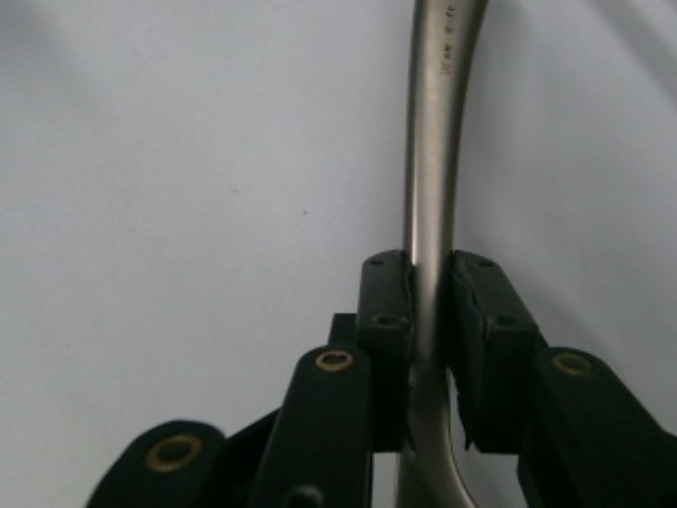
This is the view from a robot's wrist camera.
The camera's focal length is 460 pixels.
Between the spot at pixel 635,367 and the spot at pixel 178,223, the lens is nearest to the spot at pixel 635,367.
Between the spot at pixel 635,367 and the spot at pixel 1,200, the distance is 19cm.
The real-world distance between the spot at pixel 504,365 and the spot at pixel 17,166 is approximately 16cm.
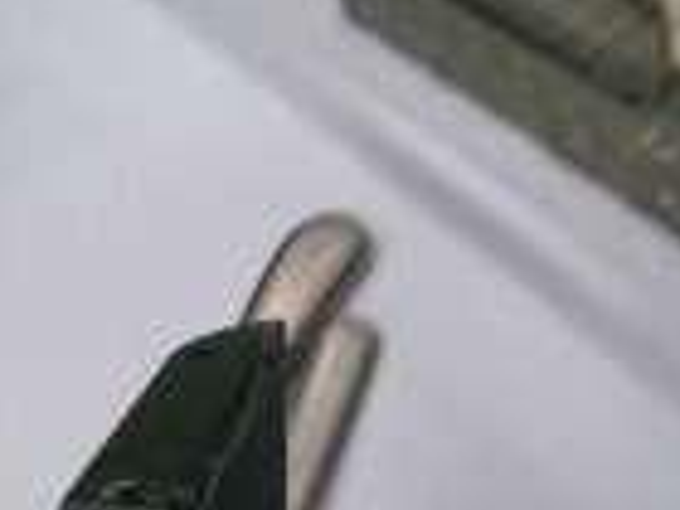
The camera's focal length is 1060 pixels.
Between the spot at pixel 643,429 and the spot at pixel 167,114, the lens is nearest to the spot at pixel 643,429.
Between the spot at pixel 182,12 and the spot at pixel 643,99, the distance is 15cm.
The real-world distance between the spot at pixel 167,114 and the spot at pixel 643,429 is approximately 15cm.
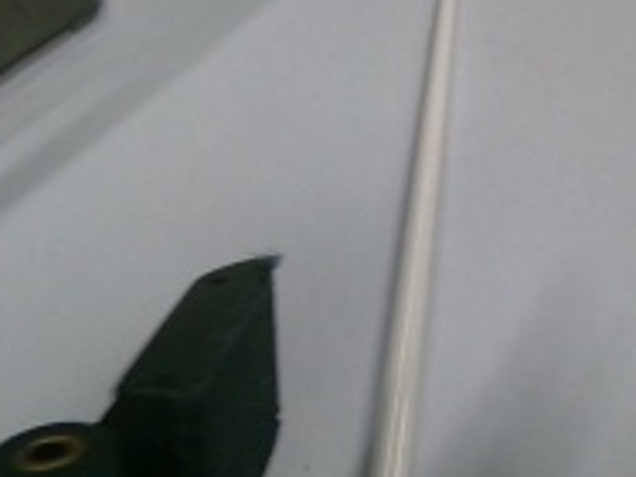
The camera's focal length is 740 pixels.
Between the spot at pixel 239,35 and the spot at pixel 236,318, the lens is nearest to the spot at pixel 236,318.
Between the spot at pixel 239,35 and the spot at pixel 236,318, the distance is 13cm.
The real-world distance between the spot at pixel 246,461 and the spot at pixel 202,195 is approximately 9cm.
